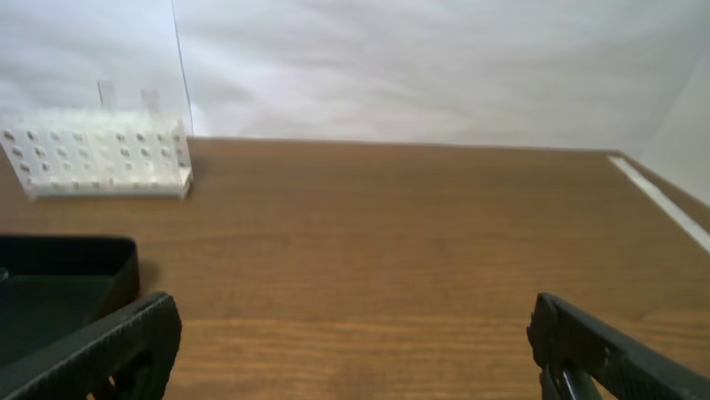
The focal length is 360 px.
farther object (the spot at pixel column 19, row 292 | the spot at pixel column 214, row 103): the spot at pixel column 214, row 103
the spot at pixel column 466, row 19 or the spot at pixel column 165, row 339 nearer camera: the spot at pixel column 165, row 339
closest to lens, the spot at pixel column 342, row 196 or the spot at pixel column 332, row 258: the spot at pixel column 332, row 258
